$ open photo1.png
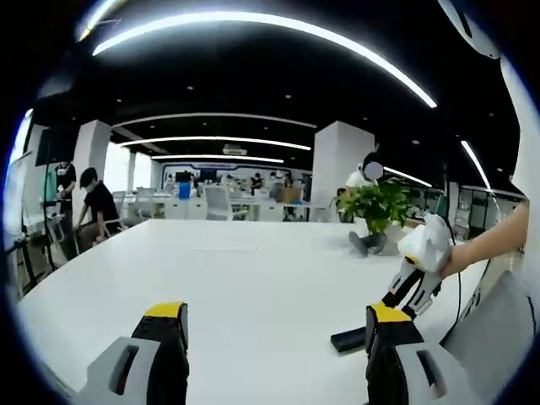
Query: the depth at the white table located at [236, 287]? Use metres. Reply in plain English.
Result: About 0.38 m.
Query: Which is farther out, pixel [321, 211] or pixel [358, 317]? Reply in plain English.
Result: Pixel [321, 211] is further away.
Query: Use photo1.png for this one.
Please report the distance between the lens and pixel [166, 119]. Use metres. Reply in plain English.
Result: I'd estimate 2.82 m.
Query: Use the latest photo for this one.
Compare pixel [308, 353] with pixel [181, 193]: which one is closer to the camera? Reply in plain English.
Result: It's pixel [308, 353].
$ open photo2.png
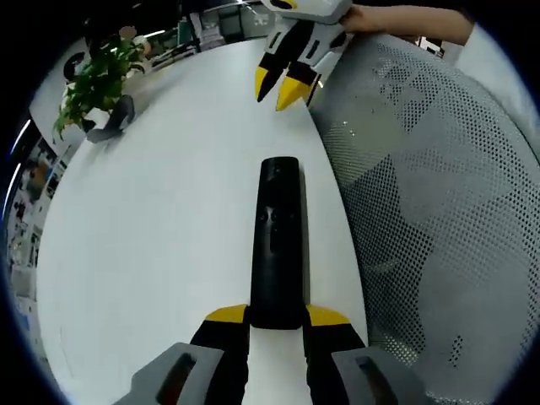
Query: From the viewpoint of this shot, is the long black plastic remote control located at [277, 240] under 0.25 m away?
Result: yes
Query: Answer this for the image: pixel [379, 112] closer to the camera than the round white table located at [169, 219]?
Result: yes
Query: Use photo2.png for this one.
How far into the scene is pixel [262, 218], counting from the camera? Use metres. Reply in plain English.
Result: It's roughly 0.14 m from the lens.
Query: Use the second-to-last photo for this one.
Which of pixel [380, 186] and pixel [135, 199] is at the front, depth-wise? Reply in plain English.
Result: Pixel [380, 186], I think.
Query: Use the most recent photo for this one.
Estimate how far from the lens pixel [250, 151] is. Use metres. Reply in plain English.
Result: Maybe 0.20 m.
